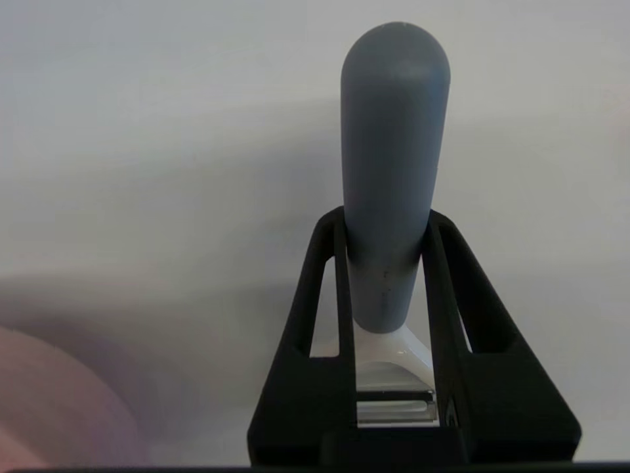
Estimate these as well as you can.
From the pink bowl near 1,400, how far is the spot at pixel 418,179, in centimetres? Round it.
=> ~11 centimetres
What's nearer the camera in this picture, the pink bowl near 1,400 or the spot at pixel 474,389?
=> the spot at pixel 474,389
What distance separates the spot at pixel 366,292 from the camera, in centimetres? Round it.
=> ~12 centimetres
Work out how far the spot at pixel 512,411 is from the camera's viewpoint. [centimetres] Round it.
=> ~6 centimetres
Which sits in front relative to the camera, the spot at pixel 270,303 or the spot at pixel 418,179?
=> the spot at pixel 418,179
Along the viewing direction, how far away is the spot at pixel 277,86, in centimetres? Round it.
=> ~15 centimetres
Depth to the spot at pixel 103,24, please. [centimetres] Round it.
=> ~15 centimetres
How far do you reckon the spot at pixel 270,303 is from the spot at pixel 366,292, in centimetres? Round it.
=> ~5 centimetres
